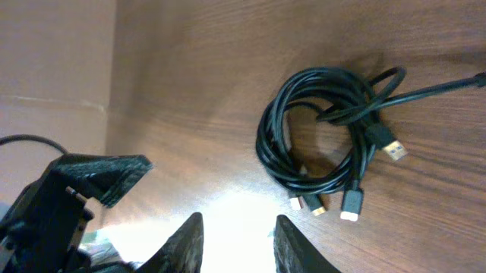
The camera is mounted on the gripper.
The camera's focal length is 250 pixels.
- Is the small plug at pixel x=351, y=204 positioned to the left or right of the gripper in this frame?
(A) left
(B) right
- (B) right
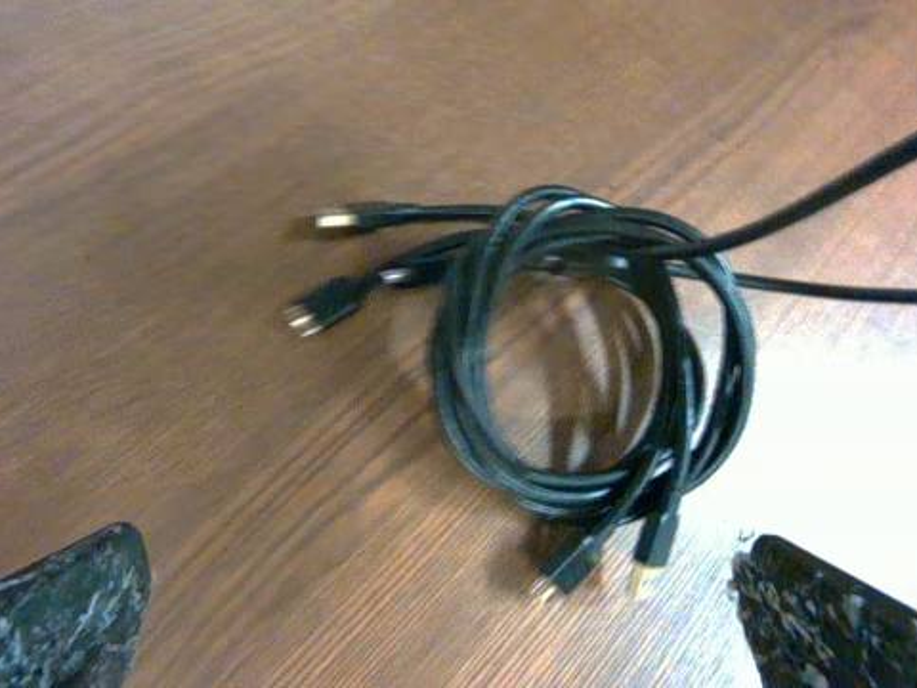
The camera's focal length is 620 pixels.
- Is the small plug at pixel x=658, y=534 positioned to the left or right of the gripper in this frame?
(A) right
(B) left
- (A) right
